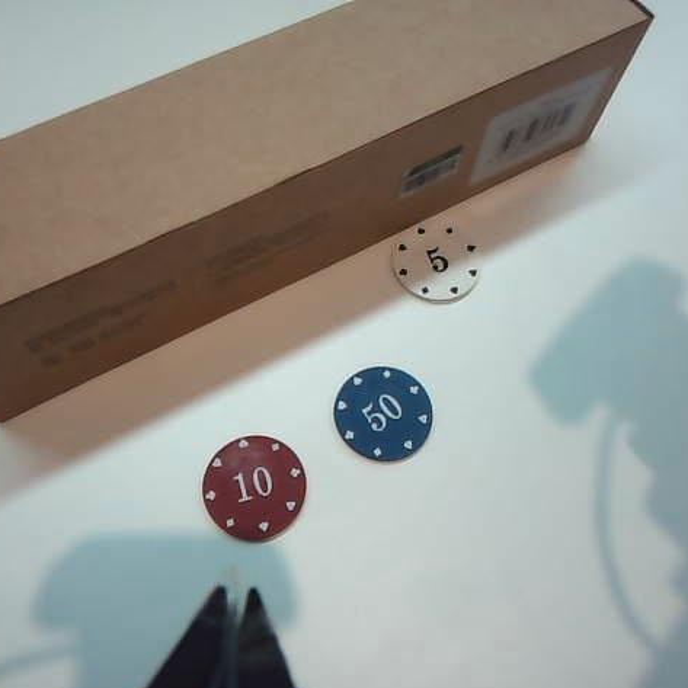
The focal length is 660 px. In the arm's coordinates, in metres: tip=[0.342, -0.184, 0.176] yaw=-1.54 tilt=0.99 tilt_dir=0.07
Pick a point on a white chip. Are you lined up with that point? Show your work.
White chip: at (438, 262)
Where the gripper would land, going straight down: (289, 665)
Error right in the image ≈ 0.061 m
Error up in the image ≈ 0.158 m
Image right, in the arm's axes = (cos(yaw), sin(yaw)) = (cos(-1.54), sin(-1.54)) = (0.031, -1.000)
Image up, in the arm's axes = (-sin(yaw), cos(yaw)) = (1.000, 0.031)
Move = error right · image right + error up · image up = 0.061 · (0.031, -1.000) + 0.158 · (1.000, 0.031) = (0.160, -0.056) m
New position = tip + move = (0.342, -0.184) + (0.160, -0.056) = (0.502, -0.240) m
Length of the move = √(0.160² + (-0.056)²) = 0.170 m
Lined up (within 0.02 m)? 0.170 ≥ 0.02, so no
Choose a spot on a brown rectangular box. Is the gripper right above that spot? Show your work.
Brown rectangular box: at (214, 175)
Where the gripper would land, going straight down: (289, 665)
Error right in the image ≈ -0.026 m
Error up in the image ≈ 0.146 m
Image right, in the arm's axes = (cos(yaw), sin(yaw)) = (cos(-1.54), sin(-1.54)) = (0.031, -1.000)
Image up, in the arm's axes = (-sin(yaw), cos(yaw)) = (1.000, 0.031)
Move = error right · image right + error up · image up = -0.026 · (0.031, -1.000) + 0.146 · (1.000, 0.031) = (0.145, 0.031) m
New position = tip + move = (0.342, -0.184) + (0.145, 0.031) = (0.487, -0.153) m
Length of the move = √(0.145² + 0.031²) = 0.148 m
Lined up (within 0.02 m)? 0.148 ≥ 0.02, so no
